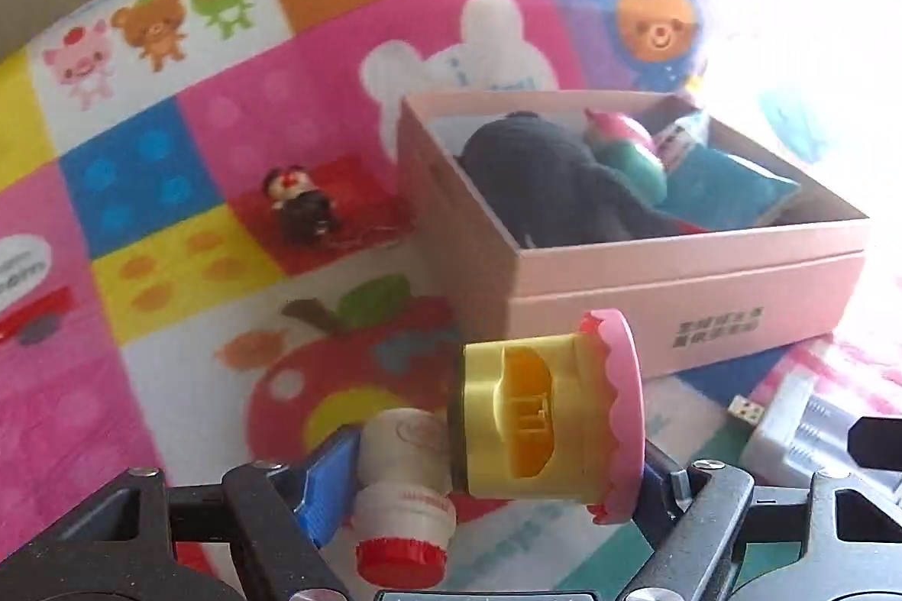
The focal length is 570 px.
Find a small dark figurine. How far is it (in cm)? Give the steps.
Position in the image: (301, 204)
Opposite edges: (275, 215), (325, 193)
Apparent span = √((325 - 275)² + (215 - 193)²) = 55 px
Real span ≈ 3.0 cm
Depth = focal length × real span / apparent span = 570 × 3.0 / 55 = 31.1 cm
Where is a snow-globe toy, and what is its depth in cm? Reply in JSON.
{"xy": [545, 414], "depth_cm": 11.8}
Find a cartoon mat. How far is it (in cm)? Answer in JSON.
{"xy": [102, 192], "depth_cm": 31.3}
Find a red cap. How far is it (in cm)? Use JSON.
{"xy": [401, 563], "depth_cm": 10.9}
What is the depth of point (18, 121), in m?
0.288
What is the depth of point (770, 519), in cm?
8.7
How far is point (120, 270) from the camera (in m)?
0.279
